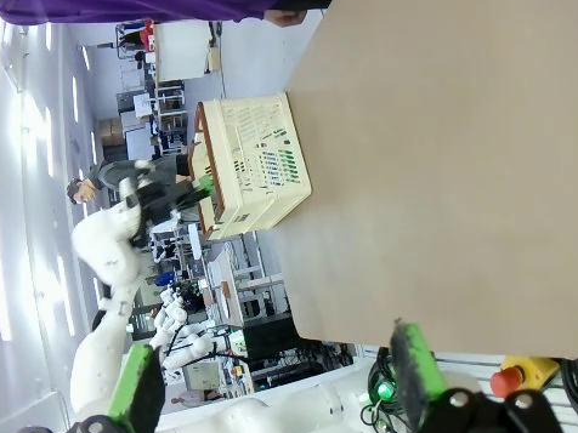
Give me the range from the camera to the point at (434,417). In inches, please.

The point at (434,417) sits about 3.7 inches away.

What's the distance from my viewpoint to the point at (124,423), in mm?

Somewhere near 105 millimeters.

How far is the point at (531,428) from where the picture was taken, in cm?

Roughly 8.4 centimeters.

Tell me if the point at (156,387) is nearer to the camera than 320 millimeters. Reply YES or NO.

YES

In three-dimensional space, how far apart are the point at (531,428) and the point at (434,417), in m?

Estimated: 0.025 meters.

